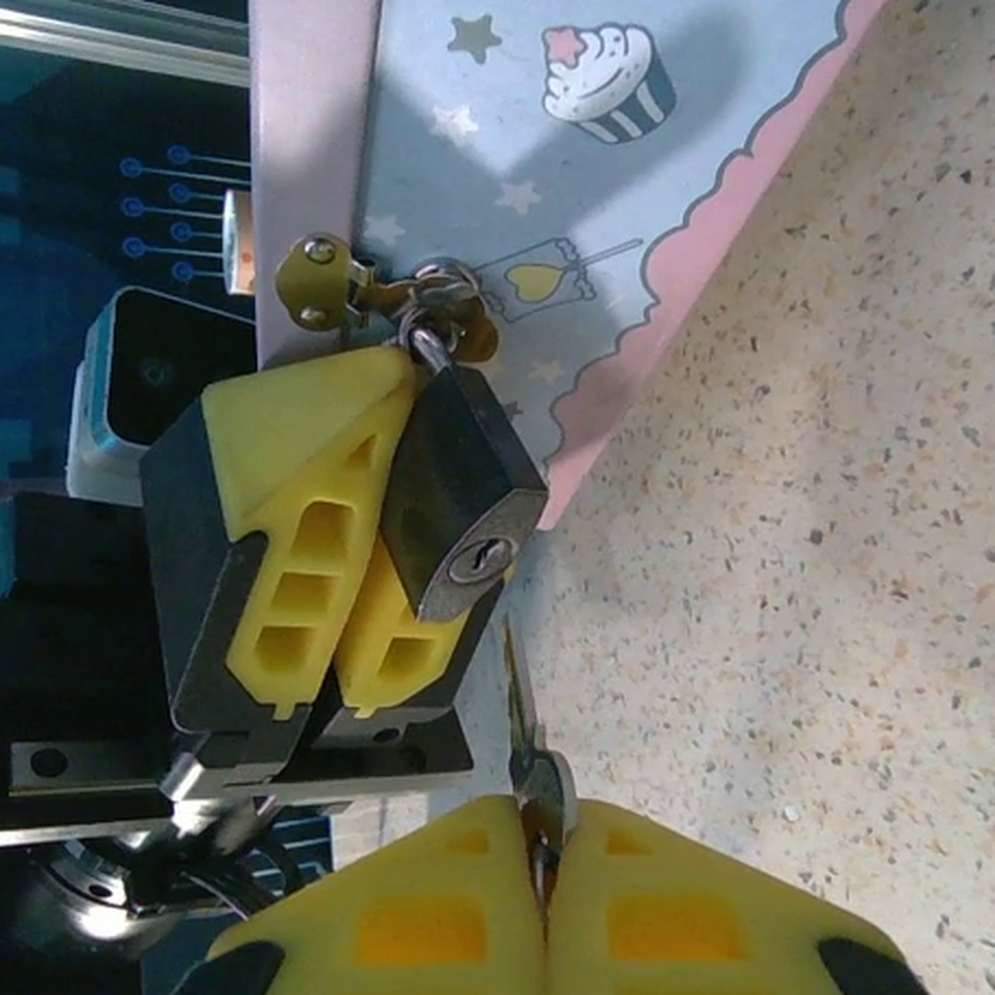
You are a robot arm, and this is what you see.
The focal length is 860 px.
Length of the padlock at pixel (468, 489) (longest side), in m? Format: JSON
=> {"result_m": 0.041}
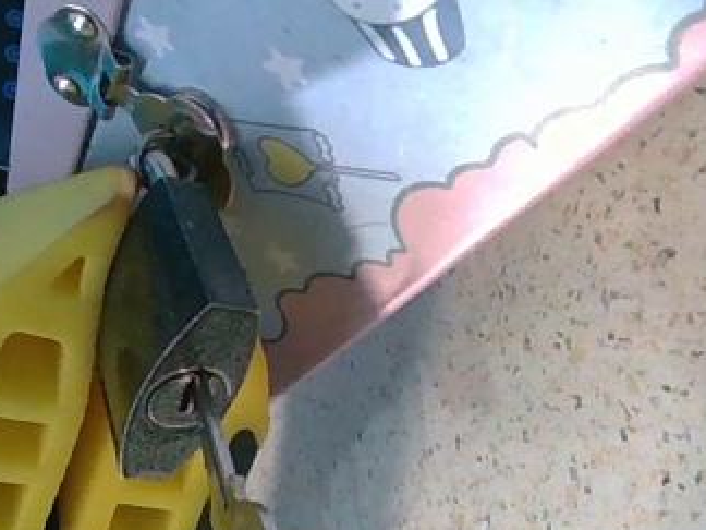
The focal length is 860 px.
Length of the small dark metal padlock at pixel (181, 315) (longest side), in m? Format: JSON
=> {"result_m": 0.041}
